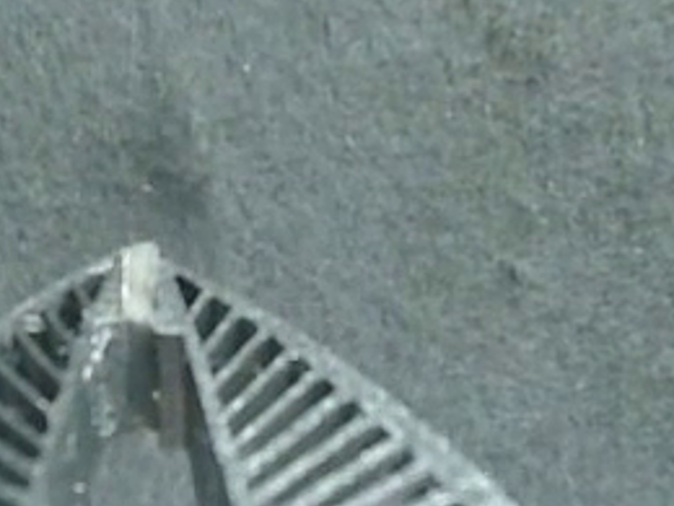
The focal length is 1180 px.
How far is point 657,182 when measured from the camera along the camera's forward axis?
0.518ft

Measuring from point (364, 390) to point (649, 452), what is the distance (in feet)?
0.193

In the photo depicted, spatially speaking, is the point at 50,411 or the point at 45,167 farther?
the point at 45,167

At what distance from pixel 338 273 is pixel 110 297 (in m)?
0.038

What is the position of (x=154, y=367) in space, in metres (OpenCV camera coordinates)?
(-0.019, 0.012, 0.121)

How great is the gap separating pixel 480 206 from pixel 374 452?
0.193 ft

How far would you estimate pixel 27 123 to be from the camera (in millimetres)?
145

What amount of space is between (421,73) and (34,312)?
64 mm

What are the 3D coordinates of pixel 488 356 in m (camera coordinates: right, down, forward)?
(0.019, 0.013, 0.151)

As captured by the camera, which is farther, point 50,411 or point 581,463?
point 581,463

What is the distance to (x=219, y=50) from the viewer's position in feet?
0.493

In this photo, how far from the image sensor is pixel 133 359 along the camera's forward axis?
12.0cm

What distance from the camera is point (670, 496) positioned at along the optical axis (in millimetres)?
152

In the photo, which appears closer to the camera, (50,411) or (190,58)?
(50,411)

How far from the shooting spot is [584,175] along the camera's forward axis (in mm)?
156

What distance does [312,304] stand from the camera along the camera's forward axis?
0.487ft

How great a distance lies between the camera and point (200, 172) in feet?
0.486

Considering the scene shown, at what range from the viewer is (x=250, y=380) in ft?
0.375

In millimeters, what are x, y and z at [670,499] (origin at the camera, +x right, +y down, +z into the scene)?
(41, 30, 152)

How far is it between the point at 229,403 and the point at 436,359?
0.151 ft
